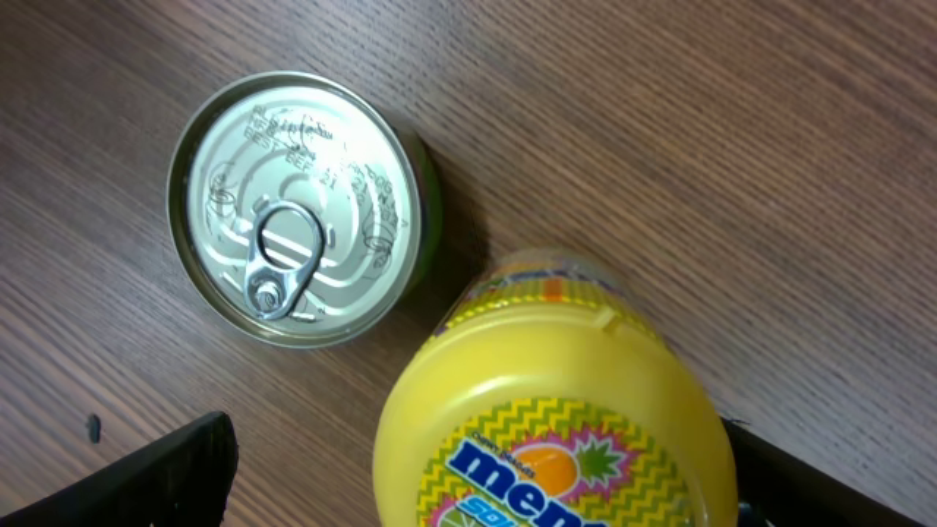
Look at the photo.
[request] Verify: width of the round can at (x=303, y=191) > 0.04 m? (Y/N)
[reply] Y.
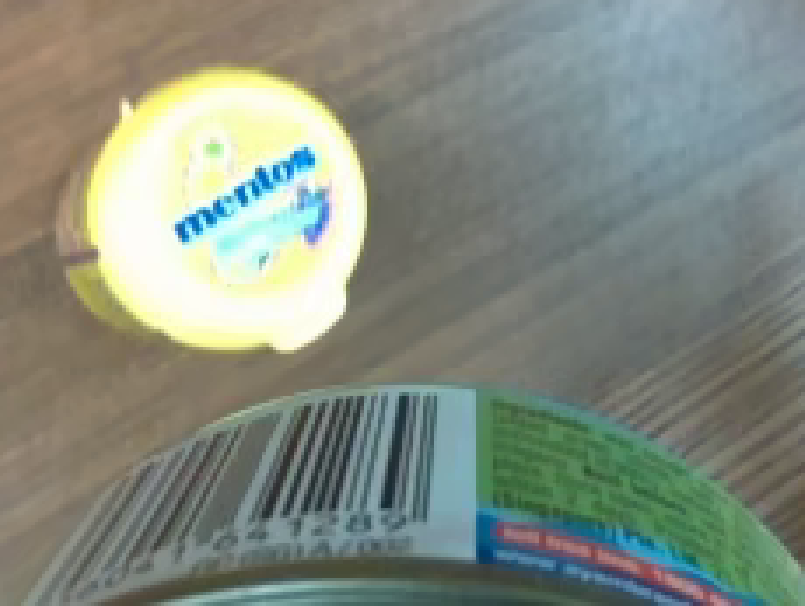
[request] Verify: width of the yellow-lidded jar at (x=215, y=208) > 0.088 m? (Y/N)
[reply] N.
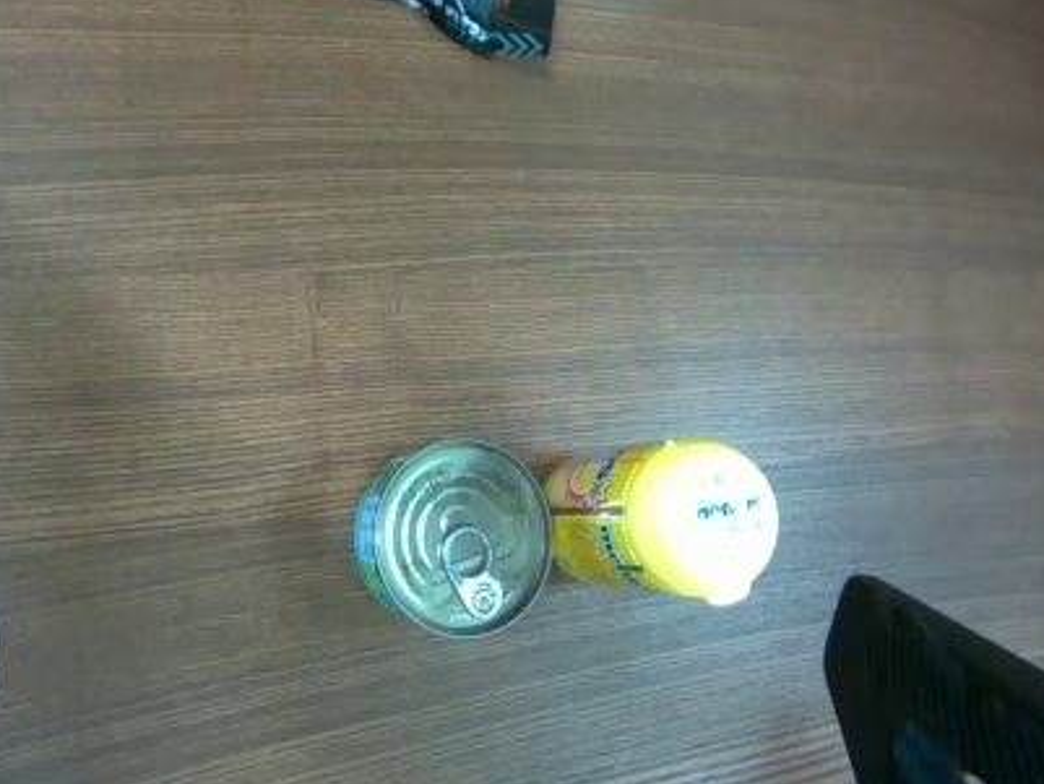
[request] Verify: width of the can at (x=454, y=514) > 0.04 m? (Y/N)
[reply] Y.
